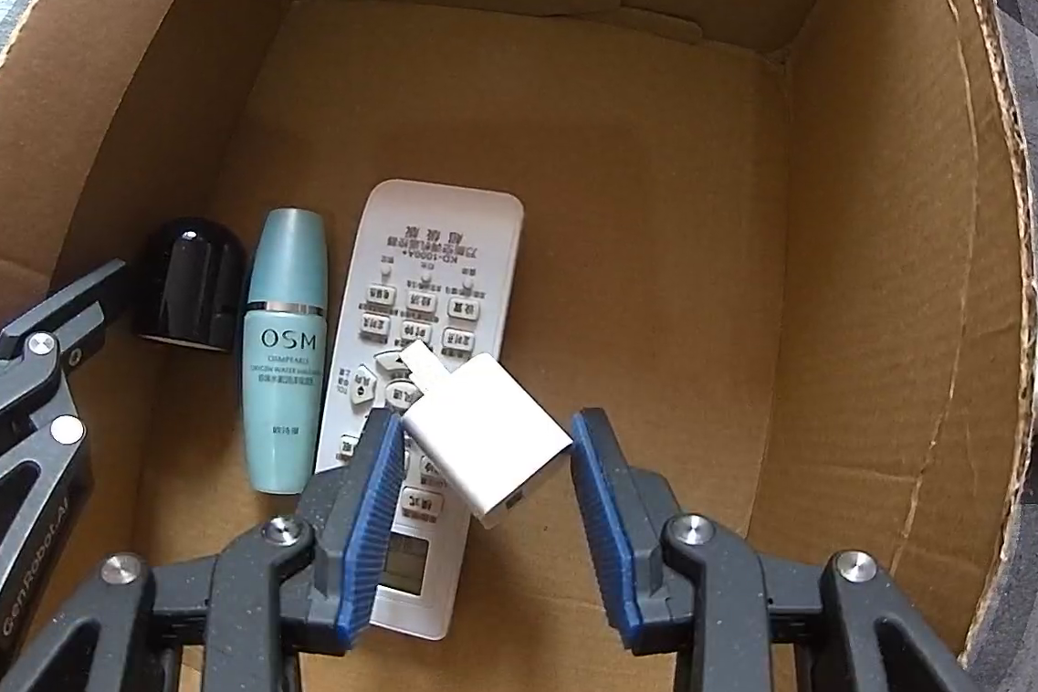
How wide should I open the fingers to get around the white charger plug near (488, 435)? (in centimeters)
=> Approx. 2.5cm
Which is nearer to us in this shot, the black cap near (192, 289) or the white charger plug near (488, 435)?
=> The white charger plug
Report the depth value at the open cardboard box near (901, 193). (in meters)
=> Approx. 0.102m
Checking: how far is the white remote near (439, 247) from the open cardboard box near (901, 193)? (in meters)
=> Approx. 0.121m
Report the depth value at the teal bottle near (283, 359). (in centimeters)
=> Approx. 15.4cm
